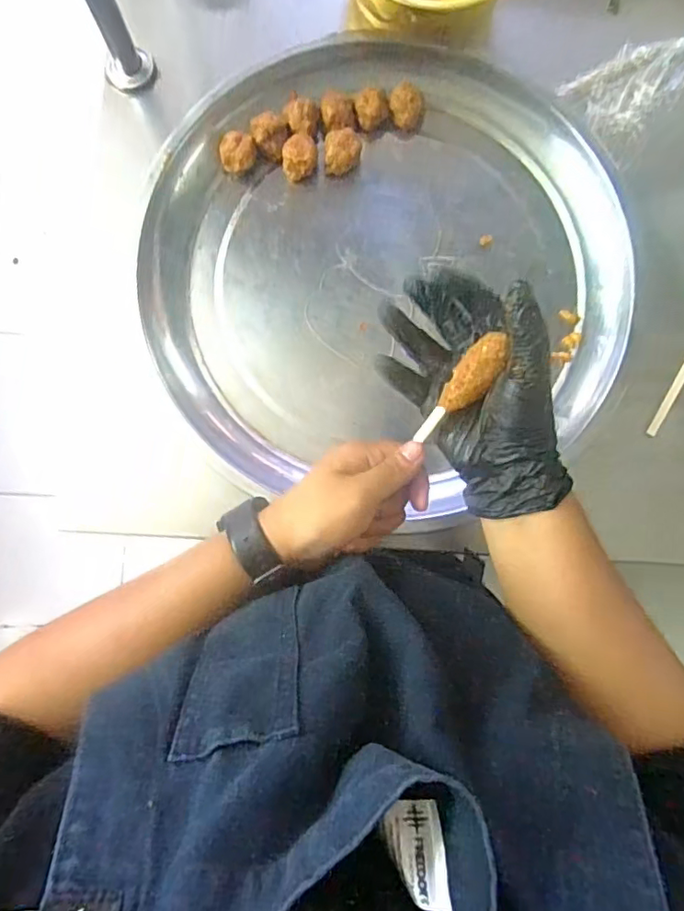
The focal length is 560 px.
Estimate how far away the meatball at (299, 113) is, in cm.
56.6
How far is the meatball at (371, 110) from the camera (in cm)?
56.5
